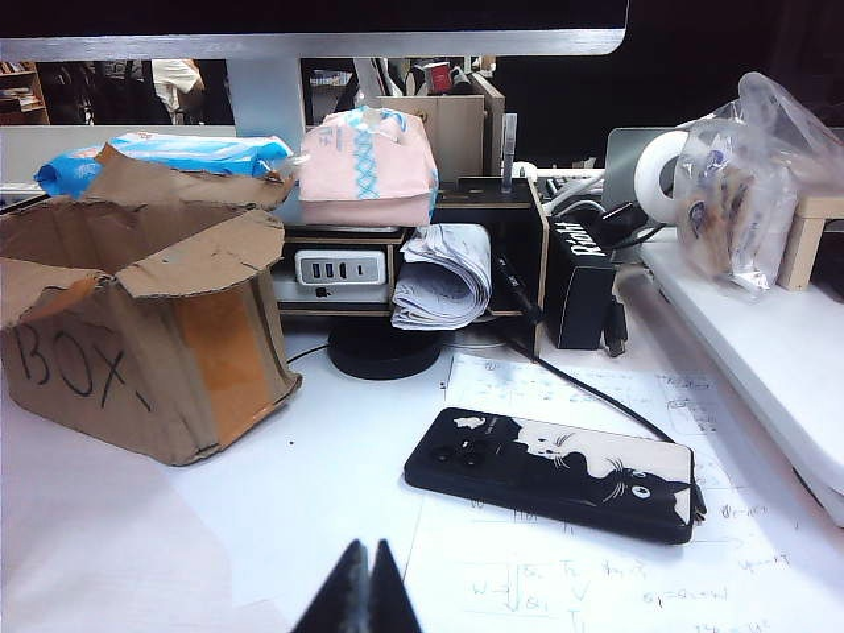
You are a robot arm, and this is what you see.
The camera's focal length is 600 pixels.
### Along the gripper's pointing direction, would the box near x=145, y=343 lie beyond a 0.13 meters advance?
Yep

### Say whether the black phone near x=625, y=484 is less than 0.5 meters from the pincer tips.
Yep

### Tell me the sideways distance I'd have to cover to line up with the box near x=145, y=343. Give it in m.
0.162 meters left

